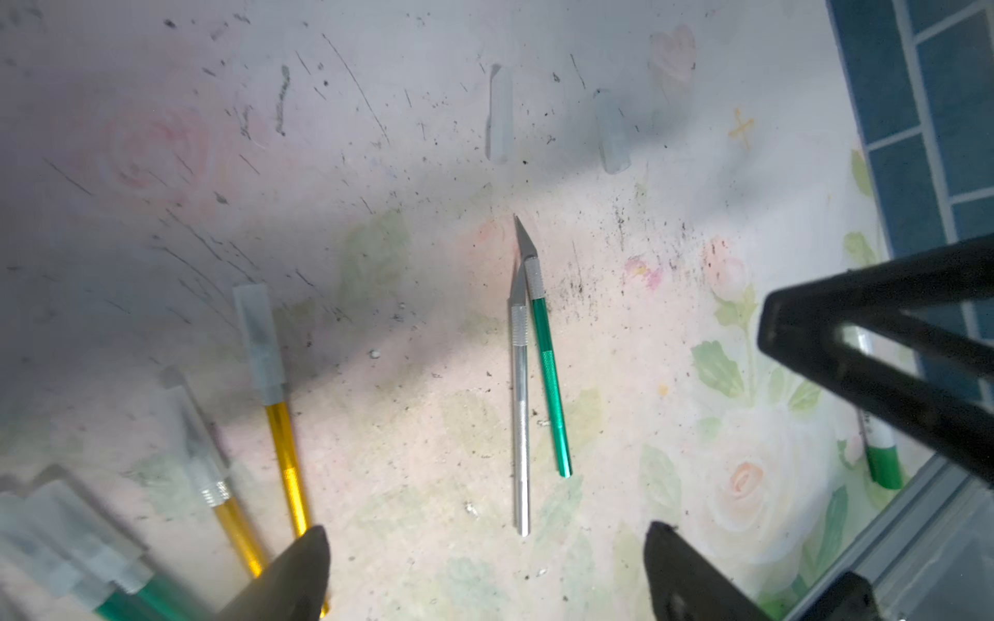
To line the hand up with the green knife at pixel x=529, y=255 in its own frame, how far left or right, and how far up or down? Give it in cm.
right 2.2, up 3.8
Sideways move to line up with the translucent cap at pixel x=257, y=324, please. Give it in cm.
left 9.7
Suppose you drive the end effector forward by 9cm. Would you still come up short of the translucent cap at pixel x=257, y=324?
No
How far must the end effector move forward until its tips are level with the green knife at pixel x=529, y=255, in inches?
4.5
